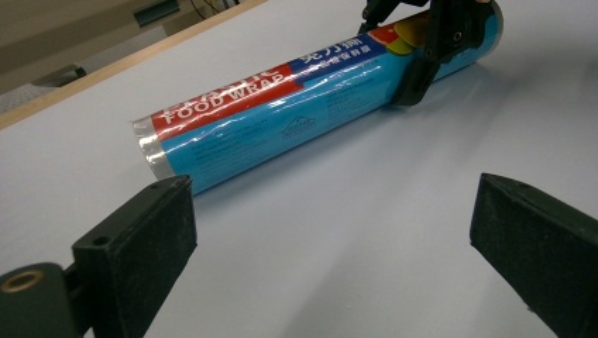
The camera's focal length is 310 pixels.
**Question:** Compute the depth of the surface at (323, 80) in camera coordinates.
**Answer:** 213 mm

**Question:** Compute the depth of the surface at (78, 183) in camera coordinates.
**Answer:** 243 mm

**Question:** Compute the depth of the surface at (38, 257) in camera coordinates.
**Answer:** 198 mm

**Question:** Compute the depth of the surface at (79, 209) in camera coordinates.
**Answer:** 223 mm

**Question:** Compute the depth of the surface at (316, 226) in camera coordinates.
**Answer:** 189 mm

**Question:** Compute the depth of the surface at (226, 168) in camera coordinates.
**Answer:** 208 mm

